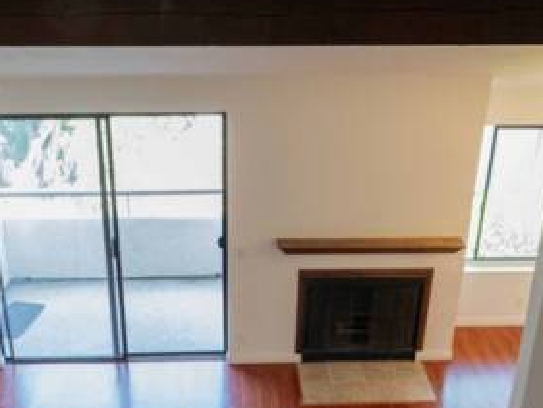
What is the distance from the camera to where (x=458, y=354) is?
5.55 metres

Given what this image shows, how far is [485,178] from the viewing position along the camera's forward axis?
232 inches

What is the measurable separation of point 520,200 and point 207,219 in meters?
2.94

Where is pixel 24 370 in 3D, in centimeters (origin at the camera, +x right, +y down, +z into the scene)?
(-210, 142, 508)

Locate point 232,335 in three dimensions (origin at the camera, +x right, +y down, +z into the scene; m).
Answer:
(-0.34, 1.13, 5.20)

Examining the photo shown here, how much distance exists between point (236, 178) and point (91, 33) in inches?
110

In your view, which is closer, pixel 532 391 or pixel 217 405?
pixel 532 391

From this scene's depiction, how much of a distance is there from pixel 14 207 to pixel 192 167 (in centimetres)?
162

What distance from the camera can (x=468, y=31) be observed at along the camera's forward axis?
2.20 meters

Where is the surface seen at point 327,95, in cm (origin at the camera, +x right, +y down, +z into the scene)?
(40, -76, 472)

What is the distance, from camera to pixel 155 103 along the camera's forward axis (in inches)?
181

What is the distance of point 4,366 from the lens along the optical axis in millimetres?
5110

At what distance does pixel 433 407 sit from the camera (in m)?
4.75

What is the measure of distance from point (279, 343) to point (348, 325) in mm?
612

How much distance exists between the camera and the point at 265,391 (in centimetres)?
489

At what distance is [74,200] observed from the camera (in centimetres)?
506

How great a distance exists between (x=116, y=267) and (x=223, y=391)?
133cm

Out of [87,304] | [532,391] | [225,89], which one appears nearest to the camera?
[532,391]

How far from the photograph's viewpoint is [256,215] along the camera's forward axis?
16.2 feet

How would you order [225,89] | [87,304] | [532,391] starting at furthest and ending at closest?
[87,304]
[225,89]
[532,391]

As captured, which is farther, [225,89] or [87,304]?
[87,304]

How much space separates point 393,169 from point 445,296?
123 centimetres
